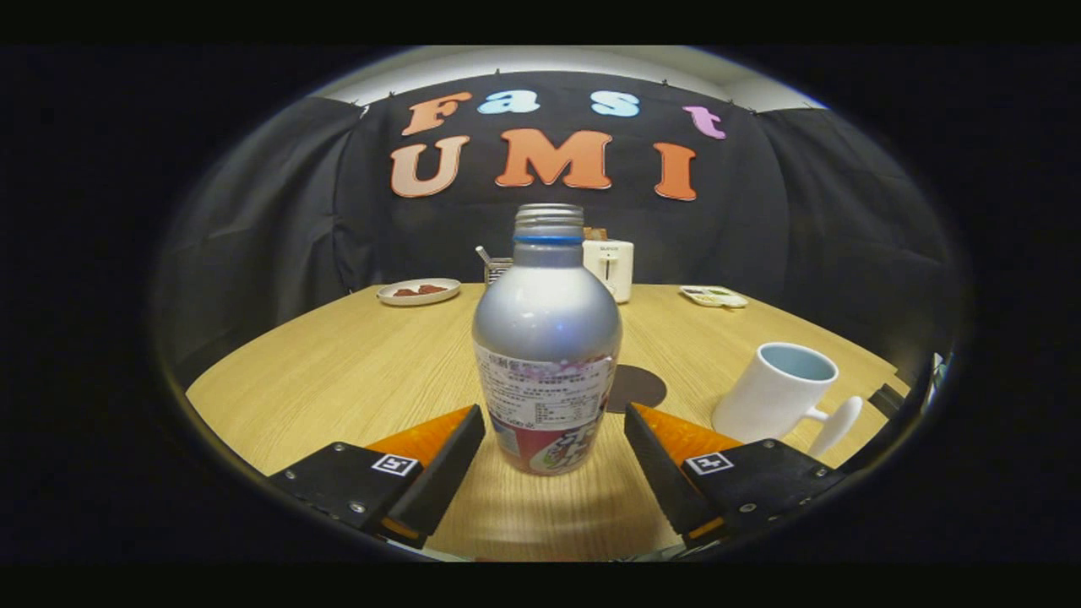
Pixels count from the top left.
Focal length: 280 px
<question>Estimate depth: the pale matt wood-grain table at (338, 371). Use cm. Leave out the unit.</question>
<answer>26.6</answer>
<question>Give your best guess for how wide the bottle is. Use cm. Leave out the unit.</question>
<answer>6.0</answer>
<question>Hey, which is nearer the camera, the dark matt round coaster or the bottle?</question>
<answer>bottle</answer>
